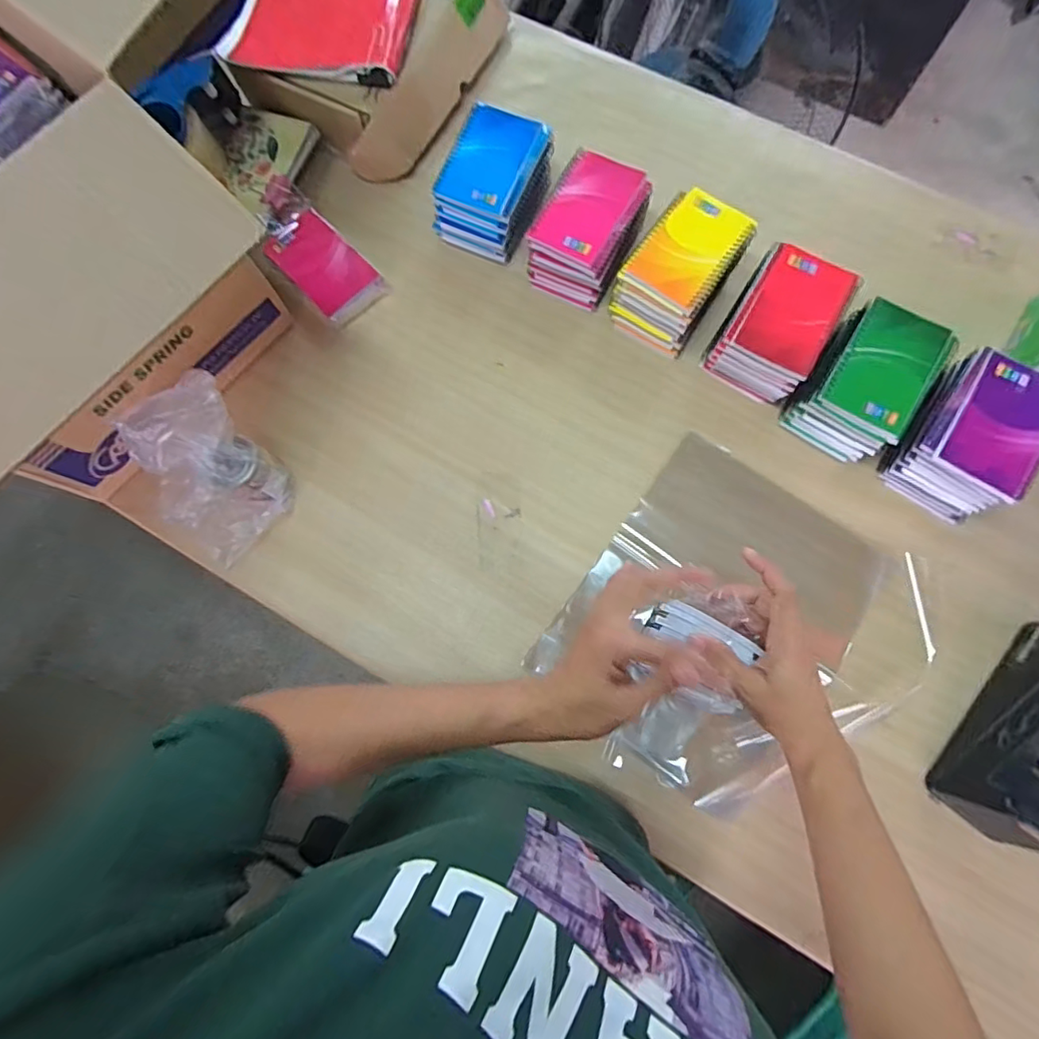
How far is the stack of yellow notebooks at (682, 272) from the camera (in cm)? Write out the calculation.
Edge pixels: (720, 200), (633, 335)
Actual size ≈ 18.4 cm
Size in the image = √((720 − 633)² + (335 − 200)²) = 161 px
Focal length ≈ 550 px
Depth = focal length × actual size ÷ size in the image = 550 × 18.4 ÷ 161 = 62.9 cm
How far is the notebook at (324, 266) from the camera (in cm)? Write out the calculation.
Edge pixels: (279, 225), (365, 311)
Actual size ≈ 14.9 cm
Size in the image = √((365 − 279)² + (311 − 225)²) = 122 px
Depth = focal length × actual size ÷ size in the image = 550 × 14.9 ÷ 122 = 67.2 cm
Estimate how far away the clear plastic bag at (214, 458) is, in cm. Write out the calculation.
Edge pixels: (147, 398), (258, 540)
Actual size ≈ 17.8 cm
Size in the image = √((258 − 147)² + (540 − 398)²) = 180 px
Depth = focal length × actual size ÷ size in the image = 550 × 17.8 ÷ 180 = 54.4 cm
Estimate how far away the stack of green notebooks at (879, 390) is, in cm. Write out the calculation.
Edge pixels: (910, 311), (821, 452)
Actual size ≈ 17.8 cm
Size in the image = √((910 − 821)² + (452 − 311)²) = 167 px
Depth = focal length × actual size ÷ size in the image = 550 × 17.8 ÷ 167 = 58.6 cm
